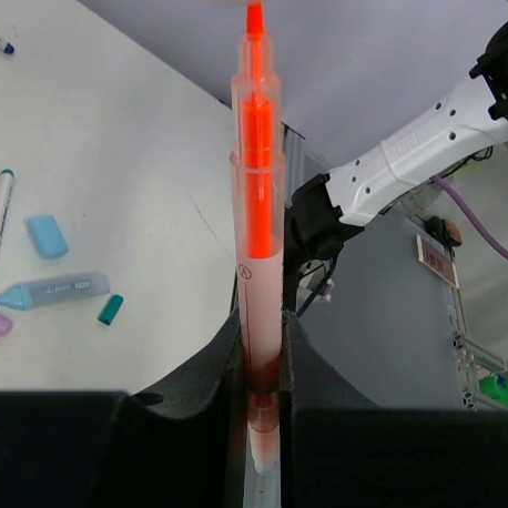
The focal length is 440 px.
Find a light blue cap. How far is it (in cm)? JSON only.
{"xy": [47, 235], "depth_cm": 40.9}
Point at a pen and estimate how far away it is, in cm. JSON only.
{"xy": [7, 180], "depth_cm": 40.8}
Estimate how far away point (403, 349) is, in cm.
74.9
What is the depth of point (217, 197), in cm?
60.1
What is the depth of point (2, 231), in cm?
39.1
